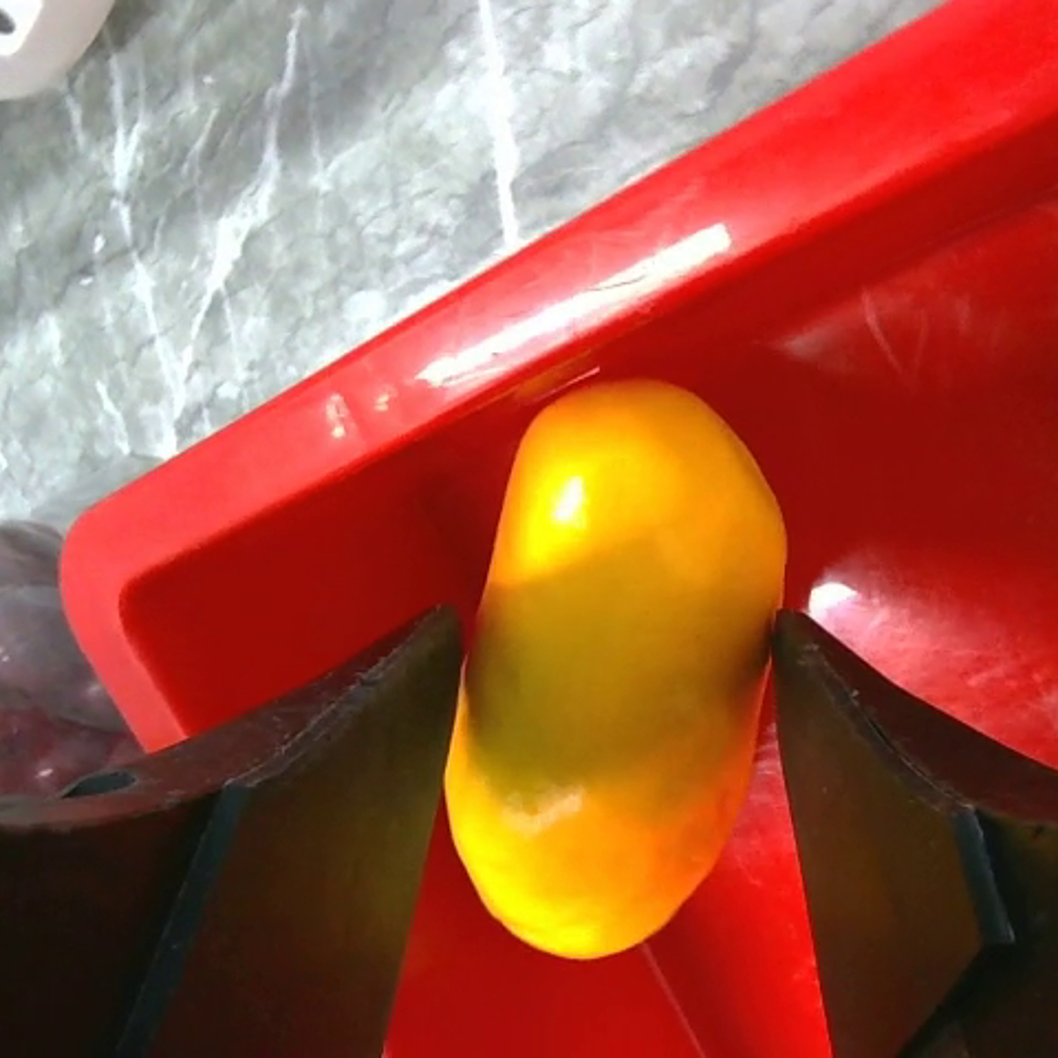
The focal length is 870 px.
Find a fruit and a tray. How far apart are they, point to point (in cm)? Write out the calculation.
Fruit: at (622, 552), depth ≈ 12.2 cm
Tray: at (583, 287), depth ≈ 9.8 cm
Gap across the image ≈ 3.1 cm
Depth gap = 12.2 − 9.8 = 2.4 cm
Total distance = √(gap across the image² + depth gap²) = √(3.1² + 2.4²) = 3.9 cm
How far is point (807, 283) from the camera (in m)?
0.128
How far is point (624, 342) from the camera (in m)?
0.109
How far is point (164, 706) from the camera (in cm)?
14.4
